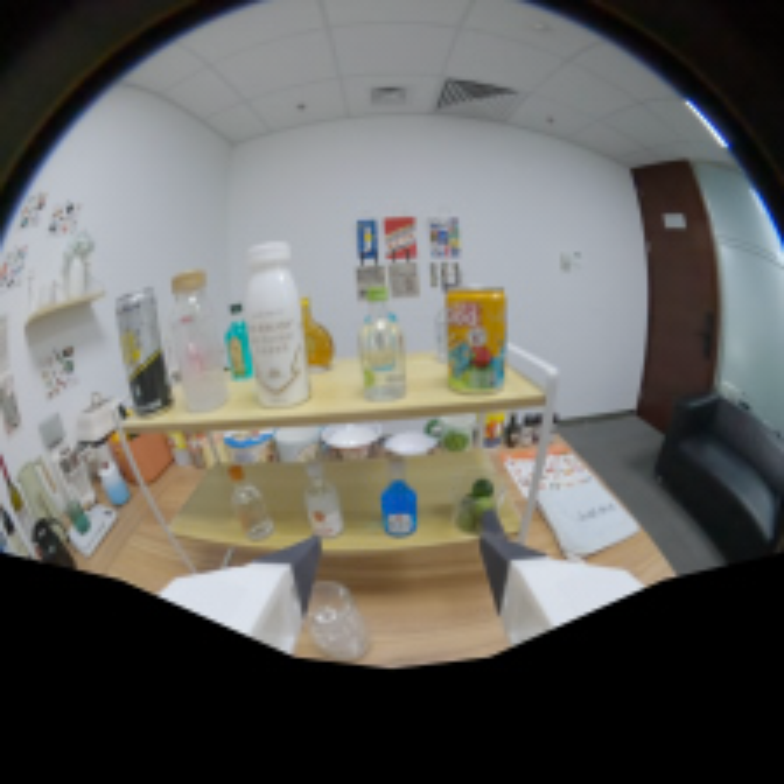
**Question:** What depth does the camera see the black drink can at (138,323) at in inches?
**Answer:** about 9.2 inches

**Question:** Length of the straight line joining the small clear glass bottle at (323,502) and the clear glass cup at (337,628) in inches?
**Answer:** about 5.6 inches

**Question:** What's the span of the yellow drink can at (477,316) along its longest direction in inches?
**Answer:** about 3.4 inches

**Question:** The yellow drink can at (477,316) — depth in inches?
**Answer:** about 9.4 inches

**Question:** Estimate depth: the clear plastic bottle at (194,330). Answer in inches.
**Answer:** about 9.7 inches

